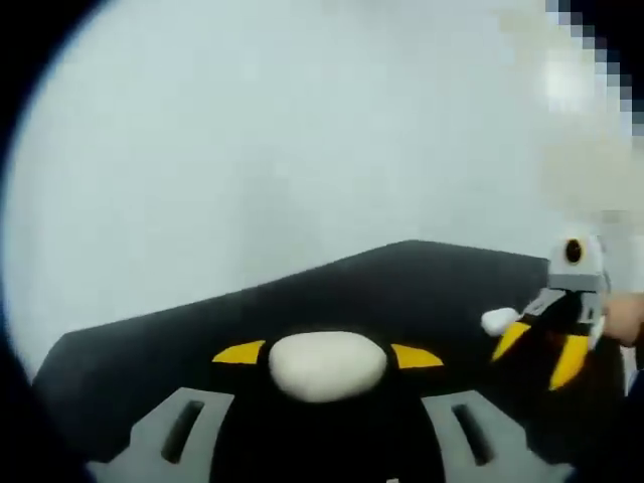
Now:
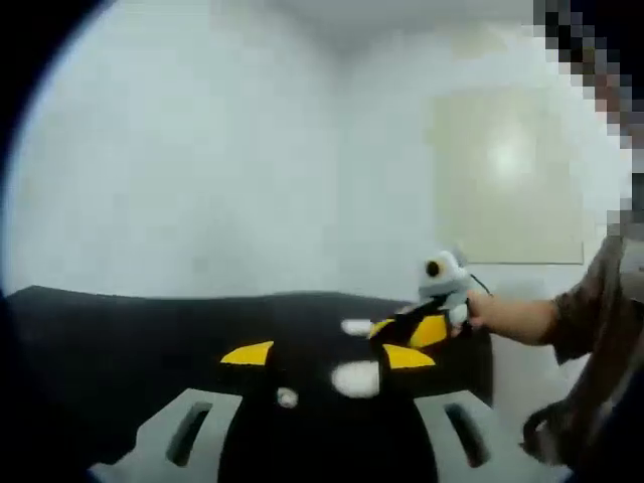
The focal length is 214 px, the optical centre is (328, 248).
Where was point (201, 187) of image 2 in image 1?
[232, 140]
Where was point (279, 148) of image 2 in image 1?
[324, 73]
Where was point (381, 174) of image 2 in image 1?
[458, 93]
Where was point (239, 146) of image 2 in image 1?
[272, 79]
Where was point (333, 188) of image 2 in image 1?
[401, 114]
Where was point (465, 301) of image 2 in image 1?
moved
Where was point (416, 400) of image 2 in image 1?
on the gripper
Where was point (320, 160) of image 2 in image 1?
[378, 82]
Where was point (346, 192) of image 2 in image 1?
[419, 117]
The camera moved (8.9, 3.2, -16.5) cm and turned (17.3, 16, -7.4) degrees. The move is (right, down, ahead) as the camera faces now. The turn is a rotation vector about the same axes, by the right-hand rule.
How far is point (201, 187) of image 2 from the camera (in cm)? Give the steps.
Match in image 1: (232, 140)
Lens distortion: too large to triangulate
Depth by eye ≈ 55.3 cm
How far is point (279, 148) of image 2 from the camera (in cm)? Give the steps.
Match in image 1: (324, 73)
Lens distortion: too large to triangulate
Depth by eye ≈ 75.7 cm
